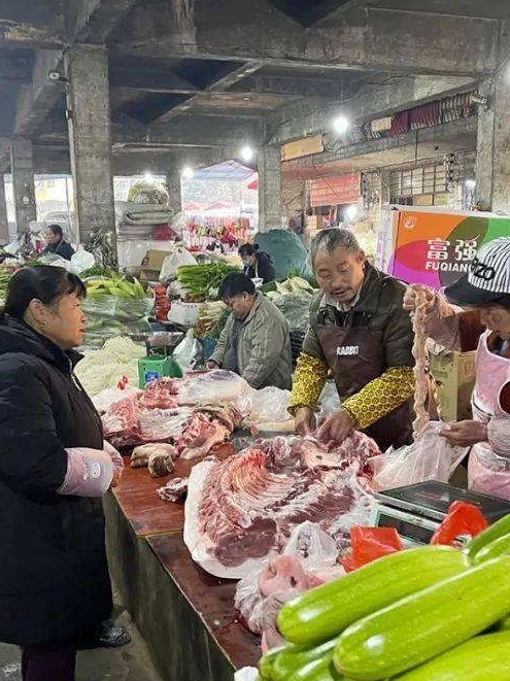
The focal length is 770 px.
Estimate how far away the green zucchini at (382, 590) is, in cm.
137.0
